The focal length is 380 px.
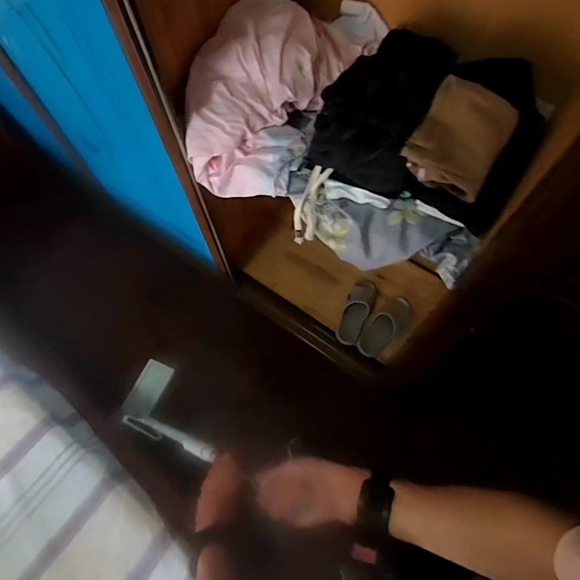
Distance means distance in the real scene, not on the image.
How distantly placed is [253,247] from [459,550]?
1290mm

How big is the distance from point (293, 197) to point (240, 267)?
0.783 metres

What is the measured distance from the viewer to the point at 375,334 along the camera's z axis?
59.07 inches

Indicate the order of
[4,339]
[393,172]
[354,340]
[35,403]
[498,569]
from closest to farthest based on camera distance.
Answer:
[498,569]
[393,172]
[35,403]
[354,340]
[4,339]

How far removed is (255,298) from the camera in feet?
5.421

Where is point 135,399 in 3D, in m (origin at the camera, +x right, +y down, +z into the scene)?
(-0.564, 0.390, 1.441)

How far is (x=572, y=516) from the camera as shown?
148.3 cm

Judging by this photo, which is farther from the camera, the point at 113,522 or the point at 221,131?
the point at 113,522

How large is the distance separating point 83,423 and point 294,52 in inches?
44.92

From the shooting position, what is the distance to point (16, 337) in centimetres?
199.3

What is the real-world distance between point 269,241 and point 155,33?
883mm

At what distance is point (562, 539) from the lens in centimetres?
36.5

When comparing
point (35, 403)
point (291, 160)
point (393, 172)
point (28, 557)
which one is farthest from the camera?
point (35, 403)

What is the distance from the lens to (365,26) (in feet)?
3.156

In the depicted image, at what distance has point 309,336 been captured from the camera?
1676mm

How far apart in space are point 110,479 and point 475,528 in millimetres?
963

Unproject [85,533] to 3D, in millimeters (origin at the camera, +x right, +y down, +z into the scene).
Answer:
(-506, 595, 1003)

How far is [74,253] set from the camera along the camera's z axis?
6.848 feet

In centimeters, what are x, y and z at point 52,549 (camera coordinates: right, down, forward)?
(-57.4, 62.0, 98.5)

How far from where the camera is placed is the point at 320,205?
2.759 feet

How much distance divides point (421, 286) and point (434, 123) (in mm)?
877

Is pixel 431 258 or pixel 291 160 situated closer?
pixel 431 258

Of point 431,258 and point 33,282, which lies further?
point 33,282
